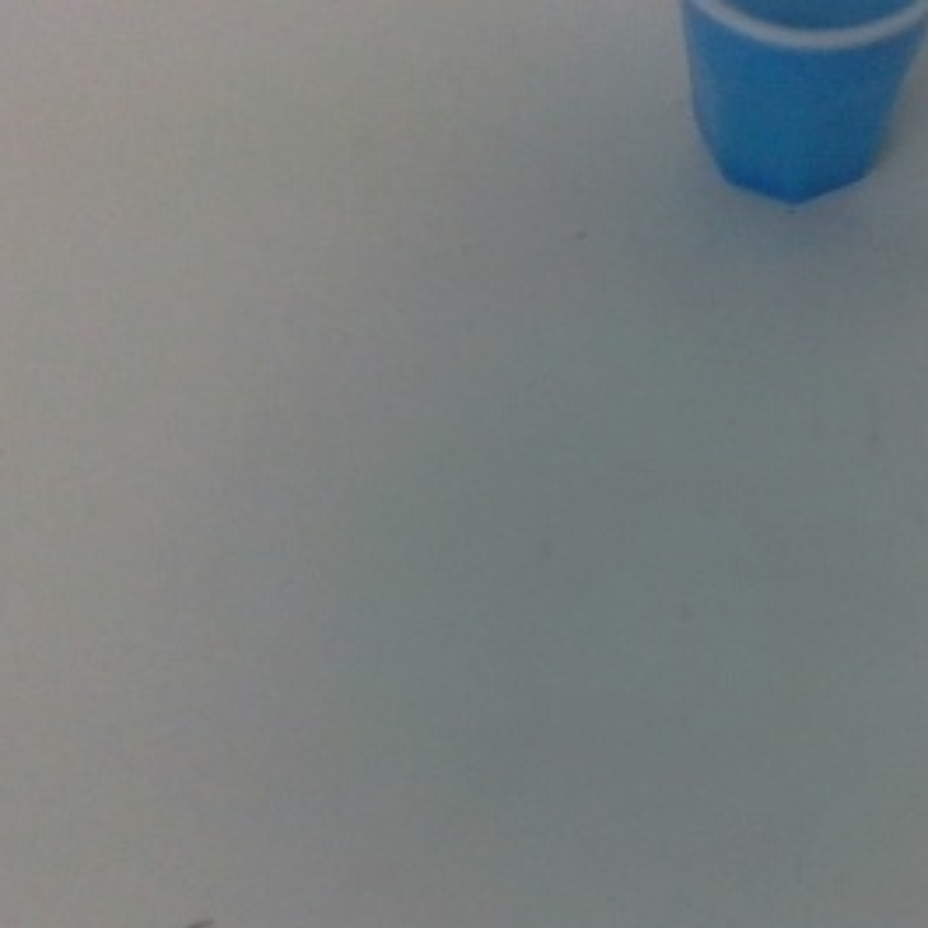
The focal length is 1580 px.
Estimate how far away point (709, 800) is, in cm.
35.9
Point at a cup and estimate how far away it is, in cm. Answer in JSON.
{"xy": [803, 85], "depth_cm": 34.8}
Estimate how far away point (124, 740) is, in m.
0.36
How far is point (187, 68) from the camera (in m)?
0.42
